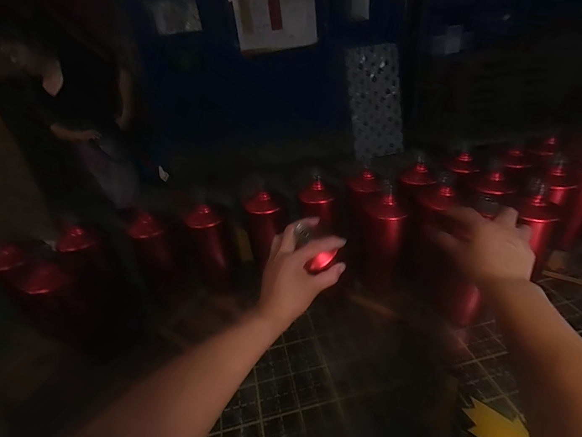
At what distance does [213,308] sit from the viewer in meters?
0.620

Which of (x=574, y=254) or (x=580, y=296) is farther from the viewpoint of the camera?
(x=574, y=254)

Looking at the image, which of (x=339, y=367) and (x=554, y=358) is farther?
(x=339, y=367)

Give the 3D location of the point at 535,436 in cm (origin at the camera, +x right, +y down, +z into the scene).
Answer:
(18.7, 16.7, 24.4)

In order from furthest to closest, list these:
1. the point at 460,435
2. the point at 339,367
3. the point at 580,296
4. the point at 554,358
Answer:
the point at 580,296 > the point at 339,367 > the point at 460,435 > the point at 554,358

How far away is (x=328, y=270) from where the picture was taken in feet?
1.402

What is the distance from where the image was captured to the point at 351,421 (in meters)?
0.398

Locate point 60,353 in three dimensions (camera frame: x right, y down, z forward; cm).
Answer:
(-37.4, 21.8, 51.8)

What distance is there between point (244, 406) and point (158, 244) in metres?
0.316

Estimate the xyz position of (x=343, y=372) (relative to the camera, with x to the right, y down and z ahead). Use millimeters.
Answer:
(76, 221, 458)

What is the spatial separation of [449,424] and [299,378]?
0.195 m

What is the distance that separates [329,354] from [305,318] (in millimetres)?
75

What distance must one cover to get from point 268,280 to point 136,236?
0.769ft

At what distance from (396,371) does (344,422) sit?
0.100 m

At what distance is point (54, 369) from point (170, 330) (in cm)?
18.2

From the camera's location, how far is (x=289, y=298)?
39.6 centimetres

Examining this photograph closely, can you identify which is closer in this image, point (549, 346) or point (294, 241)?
point (549, 346)

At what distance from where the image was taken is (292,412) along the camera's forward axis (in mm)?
421

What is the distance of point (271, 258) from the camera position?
43.3 centimetres

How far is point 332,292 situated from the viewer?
591 mm

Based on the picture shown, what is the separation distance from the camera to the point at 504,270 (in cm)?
35.3

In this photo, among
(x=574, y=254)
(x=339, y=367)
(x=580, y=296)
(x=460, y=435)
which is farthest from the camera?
(x=574, y=254)

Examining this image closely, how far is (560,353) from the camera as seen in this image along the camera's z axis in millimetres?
251
